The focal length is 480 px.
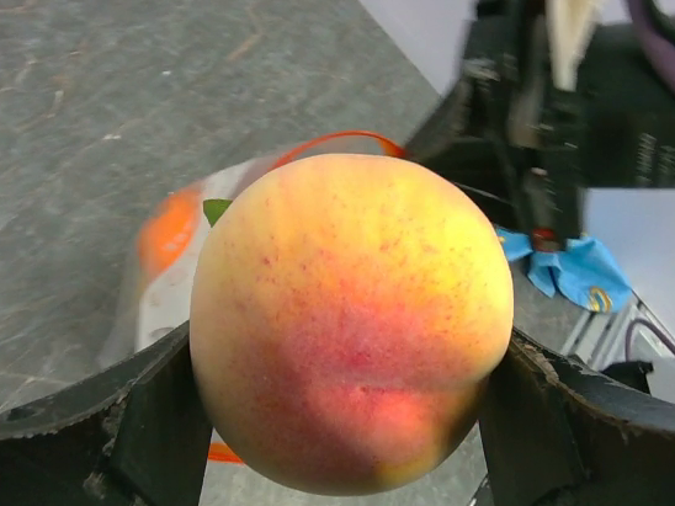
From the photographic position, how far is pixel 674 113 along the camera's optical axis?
13.8 centimetres

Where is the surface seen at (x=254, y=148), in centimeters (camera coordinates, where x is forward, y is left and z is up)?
(53.0, 9.1, 11.5)

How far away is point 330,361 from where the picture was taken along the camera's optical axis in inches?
3.66

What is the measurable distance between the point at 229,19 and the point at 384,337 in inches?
24.09

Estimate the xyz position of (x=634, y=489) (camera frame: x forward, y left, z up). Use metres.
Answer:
(0.059, -0.038, -0.030)

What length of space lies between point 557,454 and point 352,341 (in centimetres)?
4.1

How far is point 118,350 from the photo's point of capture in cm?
38.3

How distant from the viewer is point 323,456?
97 millimetres

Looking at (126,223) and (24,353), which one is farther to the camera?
(126,223)

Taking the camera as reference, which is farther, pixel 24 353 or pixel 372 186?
pixel 24 353

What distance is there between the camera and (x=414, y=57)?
74.7 cm

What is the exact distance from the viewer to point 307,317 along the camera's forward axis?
0.093 meters

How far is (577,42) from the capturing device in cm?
13.1

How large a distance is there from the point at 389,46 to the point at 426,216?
708 millimetres

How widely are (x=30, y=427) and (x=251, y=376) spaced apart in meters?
0.039

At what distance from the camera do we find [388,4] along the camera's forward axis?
2.453ft

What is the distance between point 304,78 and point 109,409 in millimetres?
594

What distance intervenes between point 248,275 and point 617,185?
136mm

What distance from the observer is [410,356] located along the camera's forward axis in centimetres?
9.4

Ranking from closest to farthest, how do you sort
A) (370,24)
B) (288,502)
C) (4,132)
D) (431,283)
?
(431,283) → (288,502) → (4,132) → (370,24)

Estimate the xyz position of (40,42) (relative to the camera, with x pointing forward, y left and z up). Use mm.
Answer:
(471, 288, 204)

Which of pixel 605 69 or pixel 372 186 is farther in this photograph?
pixel 605 69

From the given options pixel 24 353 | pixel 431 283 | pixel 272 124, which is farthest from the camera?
pixel 272 124
